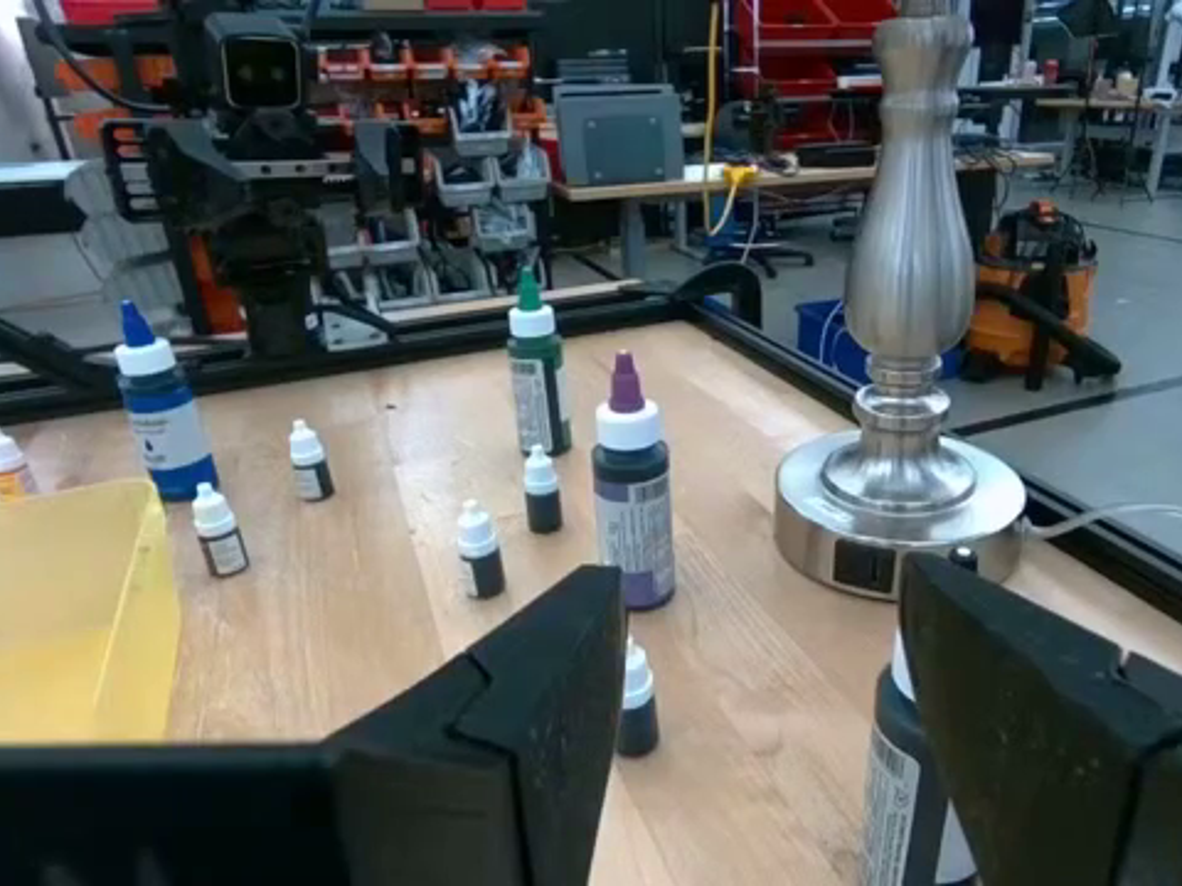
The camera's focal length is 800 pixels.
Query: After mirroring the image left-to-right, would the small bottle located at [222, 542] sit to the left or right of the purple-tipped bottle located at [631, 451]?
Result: right
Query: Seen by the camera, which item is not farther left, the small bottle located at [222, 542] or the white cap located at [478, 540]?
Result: the white cap
